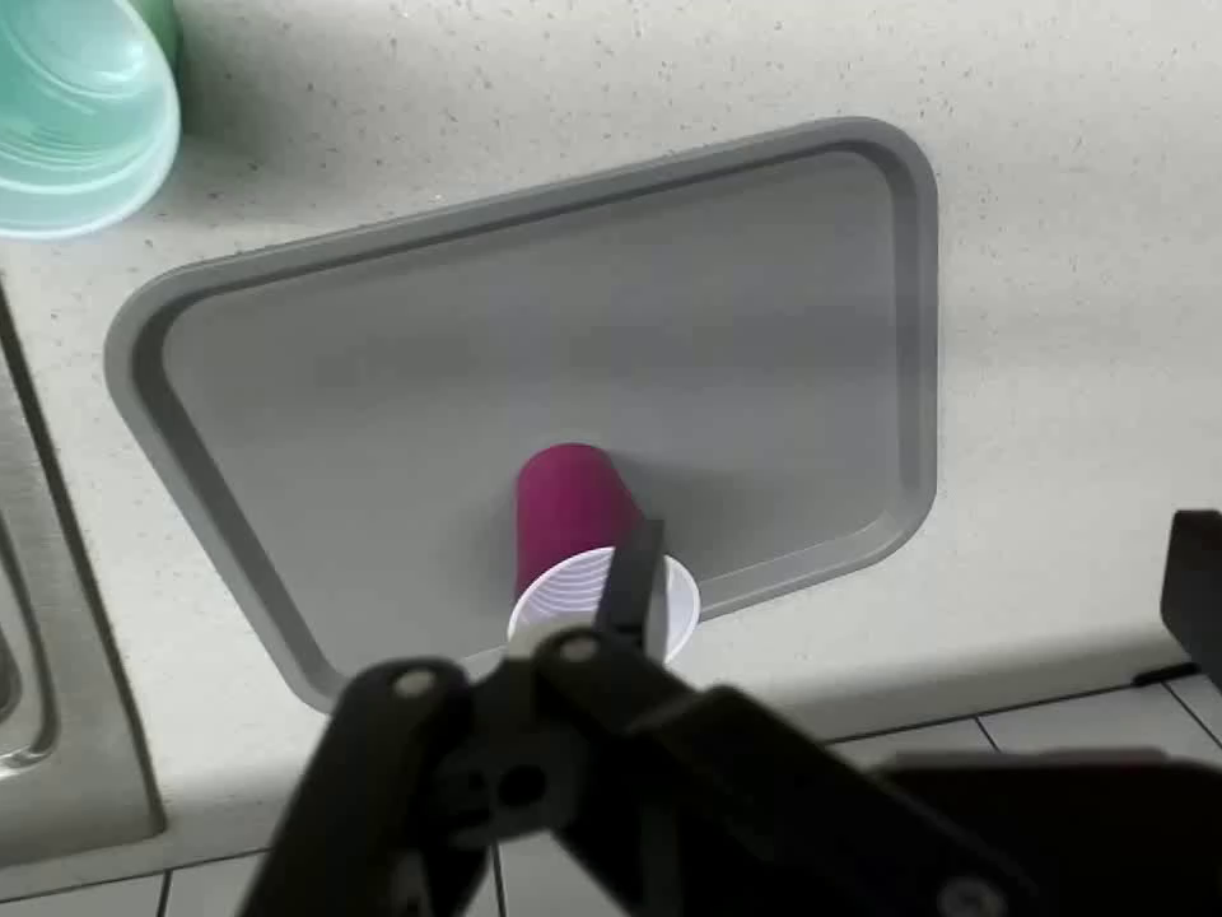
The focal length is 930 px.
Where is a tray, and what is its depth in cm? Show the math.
Position in the image: (733, 319)
Edge pixels: (178, 506), (937, 332)
Size in the image = √((937 − 178)² + (506 − 332)²) = 779 px
Real size ≈ 41.5 cm
Distance from the camera = focal length × real size ÷ size in the image = 930 × 41.5 ÷ 779 = 49.5 cm
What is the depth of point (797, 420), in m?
0.57
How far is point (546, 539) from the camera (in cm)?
43.8
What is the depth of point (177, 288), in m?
0.41
